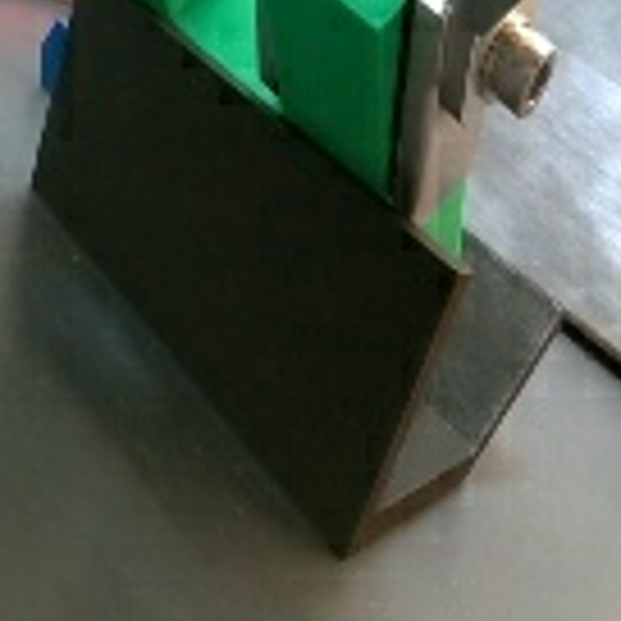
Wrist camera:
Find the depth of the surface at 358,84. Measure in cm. Approx. 12.1 cm
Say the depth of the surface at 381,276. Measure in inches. Approx. 5.3 in
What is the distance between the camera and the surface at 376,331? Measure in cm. Approx. 13.5 cm
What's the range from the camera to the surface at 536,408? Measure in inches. Approx. 9.9 in
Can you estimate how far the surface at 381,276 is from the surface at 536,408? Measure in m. Approx. 0.139 m
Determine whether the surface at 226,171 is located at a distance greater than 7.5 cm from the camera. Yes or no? Yes
